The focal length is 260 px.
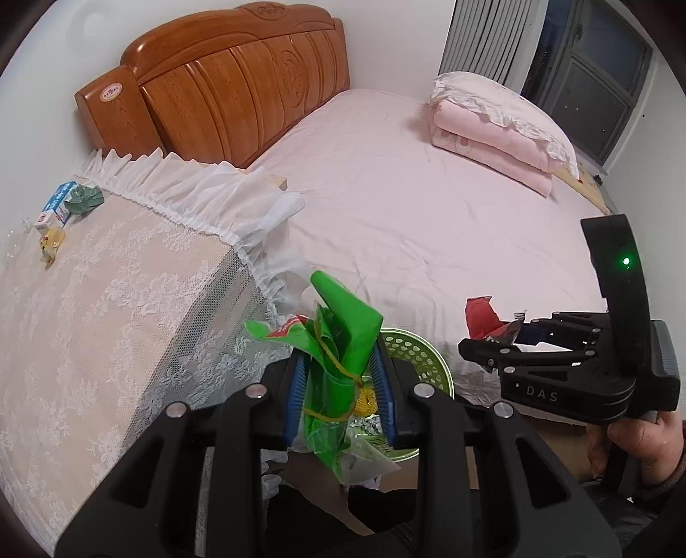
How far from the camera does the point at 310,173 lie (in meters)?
0.809

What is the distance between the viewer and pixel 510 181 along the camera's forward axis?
3.086 ft

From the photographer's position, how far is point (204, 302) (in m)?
0.222

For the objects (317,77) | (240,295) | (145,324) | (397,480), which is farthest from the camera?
(317,77)

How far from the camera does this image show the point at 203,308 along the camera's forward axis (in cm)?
22.3

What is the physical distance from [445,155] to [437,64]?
2.569ft

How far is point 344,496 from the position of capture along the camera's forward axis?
731mm

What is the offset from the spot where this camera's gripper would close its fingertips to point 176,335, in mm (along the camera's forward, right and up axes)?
(64, -139, -13)

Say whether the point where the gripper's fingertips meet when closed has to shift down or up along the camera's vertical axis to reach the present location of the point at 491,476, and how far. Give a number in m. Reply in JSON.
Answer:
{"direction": "down", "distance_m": 0.018}

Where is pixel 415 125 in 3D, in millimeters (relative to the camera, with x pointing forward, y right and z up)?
(1105, 383, 762)

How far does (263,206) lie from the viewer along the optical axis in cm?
26.7

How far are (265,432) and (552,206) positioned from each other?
4.528ft

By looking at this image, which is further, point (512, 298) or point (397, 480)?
point (397, 480)

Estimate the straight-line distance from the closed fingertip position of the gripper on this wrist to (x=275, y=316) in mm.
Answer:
209

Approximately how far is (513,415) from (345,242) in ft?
2.035

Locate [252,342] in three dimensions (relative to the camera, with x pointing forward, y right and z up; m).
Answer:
(0.311, -0.106, -0.078)

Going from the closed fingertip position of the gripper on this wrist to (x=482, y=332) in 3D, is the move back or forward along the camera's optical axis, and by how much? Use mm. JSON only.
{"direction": "forward", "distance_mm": 61}

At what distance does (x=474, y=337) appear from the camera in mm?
193

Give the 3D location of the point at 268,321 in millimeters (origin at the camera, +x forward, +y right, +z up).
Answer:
(321, -87, -52)

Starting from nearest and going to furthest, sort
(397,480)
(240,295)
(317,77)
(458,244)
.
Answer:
(240,295) < (458,244) < (397,480) < (317,77)

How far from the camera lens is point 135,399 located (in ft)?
0.513

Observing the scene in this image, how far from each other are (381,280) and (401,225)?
19.8 cm

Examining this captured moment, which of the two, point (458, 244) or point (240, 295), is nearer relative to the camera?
point (240, 295)

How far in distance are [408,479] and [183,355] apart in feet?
3.204

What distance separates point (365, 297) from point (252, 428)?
0.530 meters

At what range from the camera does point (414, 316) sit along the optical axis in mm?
572

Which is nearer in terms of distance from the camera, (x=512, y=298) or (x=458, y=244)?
(x=512, y=298)
